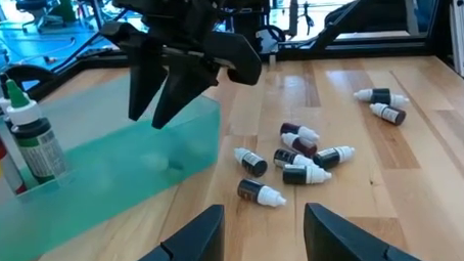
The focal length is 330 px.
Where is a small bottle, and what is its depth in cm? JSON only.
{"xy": [256, 191], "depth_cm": 31.2}
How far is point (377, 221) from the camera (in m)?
0.289
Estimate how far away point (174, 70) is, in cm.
32.1
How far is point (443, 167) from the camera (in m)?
0.345
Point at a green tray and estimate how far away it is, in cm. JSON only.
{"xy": [130, 159], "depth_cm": 30.2}
